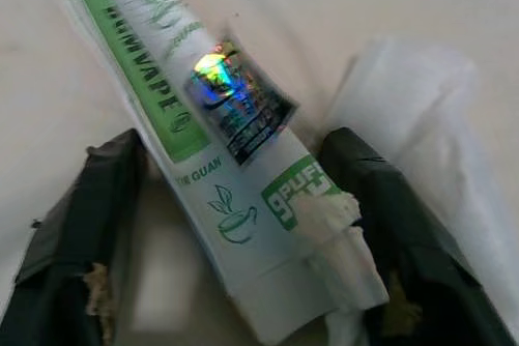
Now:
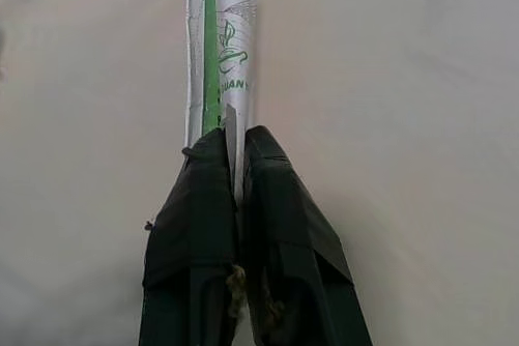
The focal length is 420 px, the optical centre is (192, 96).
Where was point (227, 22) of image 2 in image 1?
moved
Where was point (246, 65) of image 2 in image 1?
moved
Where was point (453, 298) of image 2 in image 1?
out of view
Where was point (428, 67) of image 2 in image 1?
out of view
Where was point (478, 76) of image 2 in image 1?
out of view
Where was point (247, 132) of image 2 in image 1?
on the gripper
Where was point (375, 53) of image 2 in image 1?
out of view
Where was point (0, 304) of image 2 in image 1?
out of view
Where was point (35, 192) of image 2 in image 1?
out of view
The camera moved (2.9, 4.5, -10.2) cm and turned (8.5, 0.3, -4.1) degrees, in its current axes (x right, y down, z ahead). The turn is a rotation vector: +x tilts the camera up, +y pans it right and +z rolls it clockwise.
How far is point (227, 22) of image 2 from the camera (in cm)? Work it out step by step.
Match in image 1: it moved, so can't triangulate
Estimated depth ≈ 10.8 cm
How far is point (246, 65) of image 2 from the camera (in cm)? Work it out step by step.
Match in image 1: it moved, so can't triangulate
Estimated depth ≈ 10.1 cm
